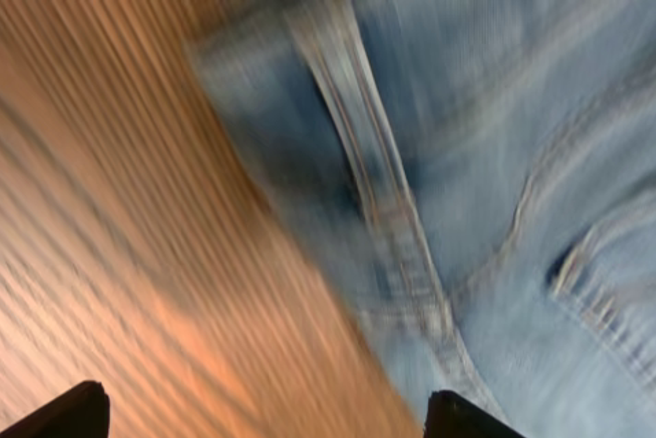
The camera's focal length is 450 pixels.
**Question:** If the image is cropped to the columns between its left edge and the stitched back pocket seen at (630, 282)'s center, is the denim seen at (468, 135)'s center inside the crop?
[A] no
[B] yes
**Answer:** B

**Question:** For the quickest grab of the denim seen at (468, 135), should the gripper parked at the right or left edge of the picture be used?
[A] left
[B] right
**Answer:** B

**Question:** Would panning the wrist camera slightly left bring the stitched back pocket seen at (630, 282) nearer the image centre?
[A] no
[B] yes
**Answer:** A

